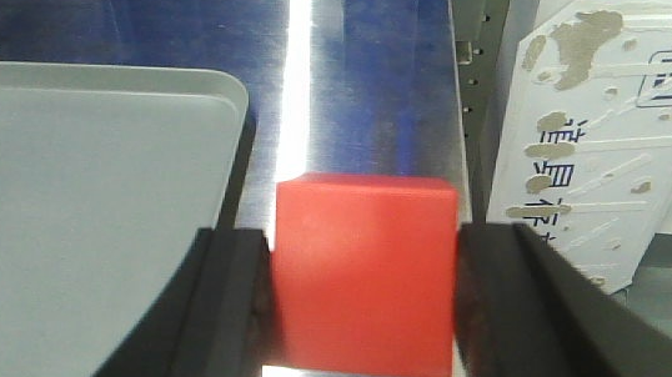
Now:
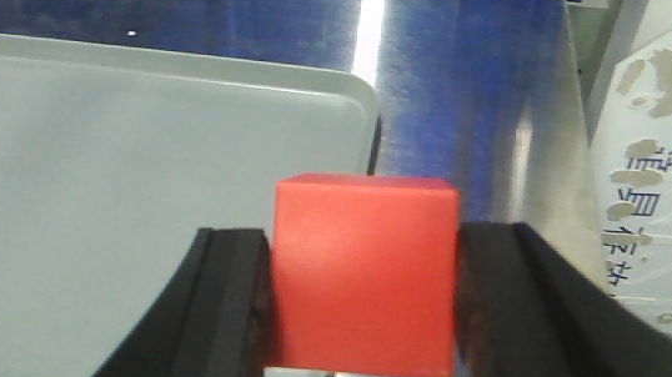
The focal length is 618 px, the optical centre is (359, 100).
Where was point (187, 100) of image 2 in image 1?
[46, 113]
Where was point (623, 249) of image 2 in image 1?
[546, 220]
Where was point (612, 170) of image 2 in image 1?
[526, 145]
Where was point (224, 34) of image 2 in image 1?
[93, 39]
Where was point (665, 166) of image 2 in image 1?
[575, 137]
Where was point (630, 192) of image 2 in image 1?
[545, 165]
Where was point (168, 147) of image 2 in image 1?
[21, 166]
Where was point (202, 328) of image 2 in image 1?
on the gripper
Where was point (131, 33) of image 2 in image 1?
out of view
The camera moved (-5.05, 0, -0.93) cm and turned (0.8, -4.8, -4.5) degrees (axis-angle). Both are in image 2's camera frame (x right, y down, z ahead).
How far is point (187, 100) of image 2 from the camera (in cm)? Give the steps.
Match in image 1: (46, 113)
Lens distortion: small
Without the rotation = (46, 113) rotated by (-0.8, 4.8, 4.5) degrees = (108, 99)
Parallax in x = 108 - 187 = -79 px
Pixels from centre = 108 - 359 = -251 px
Depth = (focal length * move right - pixels from centre * move ahead) / parallax = (618 * (-5.05) - (-251) * (-0.93)) / (-79) = (-3120.9 - 233.43) / (-79) = -3354.33 / (-79) = 42.5 cm
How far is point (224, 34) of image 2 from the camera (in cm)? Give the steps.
Match in image 1: (93, 39)
Lens distortion: small
Without the rotation = (93, 39) rotated by (-0.8, 4.8, 4.5) degrees = (158, 31)
Parallax in x = 158 - 224 = -66 px
Pixels from centre = 158 - 359 = -201 px
Depth = (focal length * move right - pixels from centre * move ahead) / parallax = (618 * (-5.05) - (-201) * (-0.93)) / (-66) = (-3120.9 - 186.93) / (-66) = -3307.83 / (-66) = 50.1 cm
